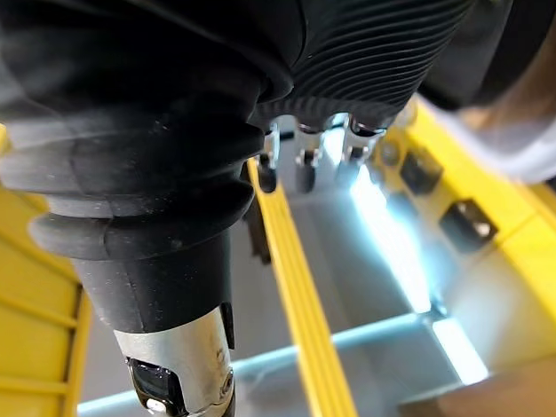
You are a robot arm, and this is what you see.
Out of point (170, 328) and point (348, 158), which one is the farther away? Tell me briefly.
Point (348, 158) is further away.
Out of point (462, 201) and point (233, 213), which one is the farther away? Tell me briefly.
Point (462, 201) is further away.
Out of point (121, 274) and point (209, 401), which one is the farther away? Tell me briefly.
Point (209, 401) is further away.
